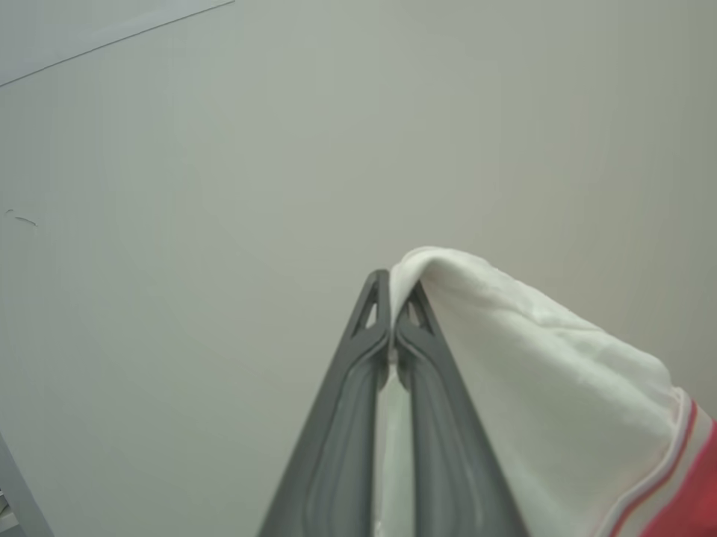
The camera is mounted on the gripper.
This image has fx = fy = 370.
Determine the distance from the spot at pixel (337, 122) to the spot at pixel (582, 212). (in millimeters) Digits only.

307

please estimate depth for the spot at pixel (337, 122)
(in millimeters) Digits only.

401

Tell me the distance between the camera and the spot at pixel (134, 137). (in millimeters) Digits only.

399

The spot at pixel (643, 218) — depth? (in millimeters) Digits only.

417

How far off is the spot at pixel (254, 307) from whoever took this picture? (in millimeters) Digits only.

419

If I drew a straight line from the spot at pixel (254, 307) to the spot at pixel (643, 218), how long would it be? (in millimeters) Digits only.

475

